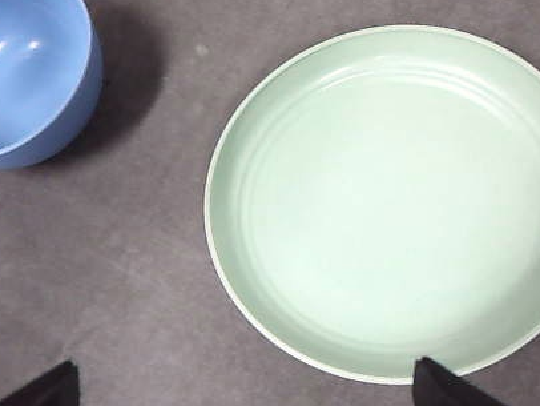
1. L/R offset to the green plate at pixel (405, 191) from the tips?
Roughly 88 mm to the right for the green plate at pixel (405, 191).
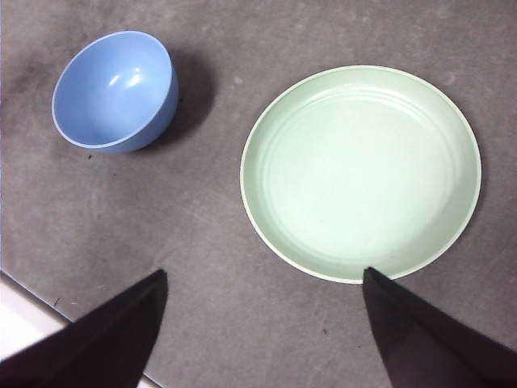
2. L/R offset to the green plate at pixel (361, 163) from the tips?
Roughly 89 mm to the right for the green plate at pixel (361, 163).
